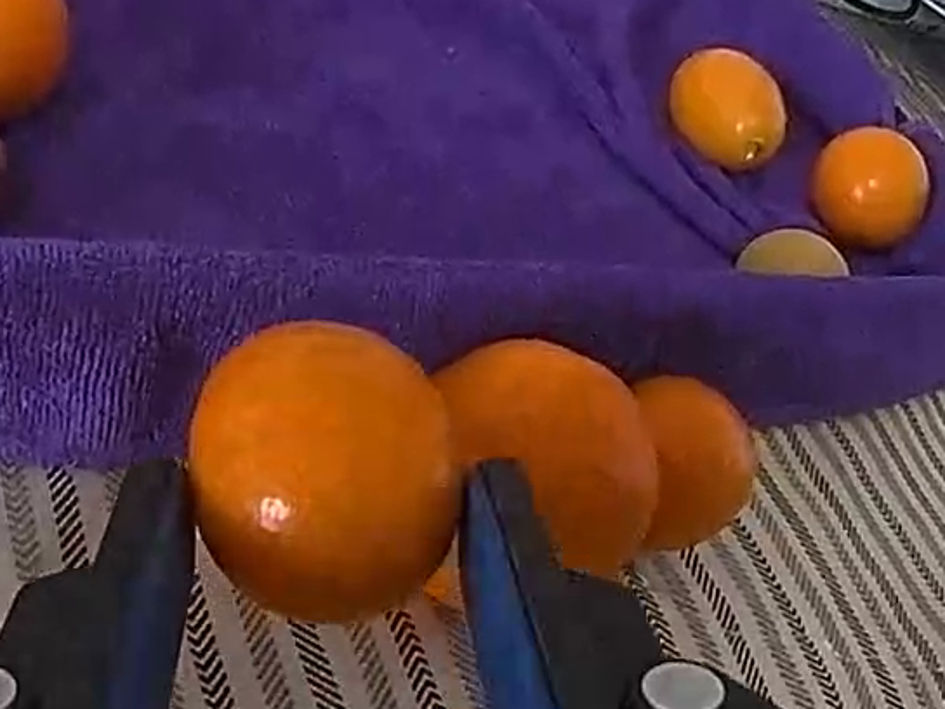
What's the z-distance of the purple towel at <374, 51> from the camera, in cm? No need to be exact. 27 cm.
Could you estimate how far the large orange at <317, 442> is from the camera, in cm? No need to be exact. 11 cm.
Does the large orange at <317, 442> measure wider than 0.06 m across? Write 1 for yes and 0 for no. 0
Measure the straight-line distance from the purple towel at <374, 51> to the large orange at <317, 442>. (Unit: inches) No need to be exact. 7 in.
